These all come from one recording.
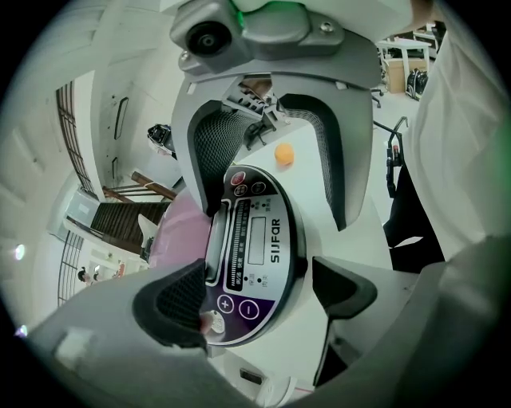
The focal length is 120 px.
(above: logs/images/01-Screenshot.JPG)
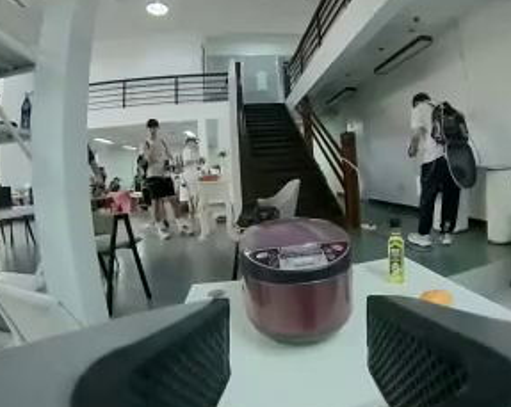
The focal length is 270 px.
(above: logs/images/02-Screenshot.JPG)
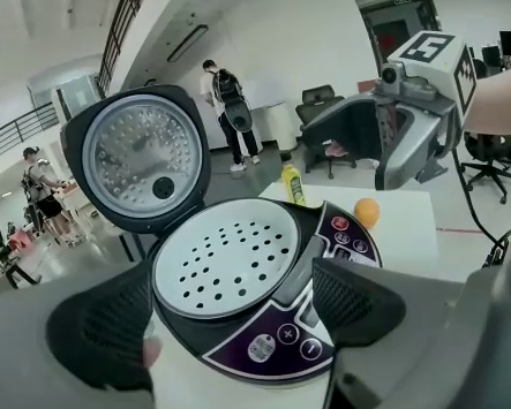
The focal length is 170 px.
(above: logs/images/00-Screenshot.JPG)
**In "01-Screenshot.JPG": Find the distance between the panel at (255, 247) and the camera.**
9.2 cm

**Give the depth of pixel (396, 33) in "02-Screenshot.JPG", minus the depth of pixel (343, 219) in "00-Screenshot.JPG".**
252.3 cm

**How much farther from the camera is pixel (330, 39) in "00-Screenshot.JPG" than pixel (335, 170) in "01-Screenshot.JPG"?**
147.9 cm

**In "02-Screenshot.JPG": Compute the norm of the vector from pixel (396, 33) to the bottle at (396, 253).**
336.6 cm

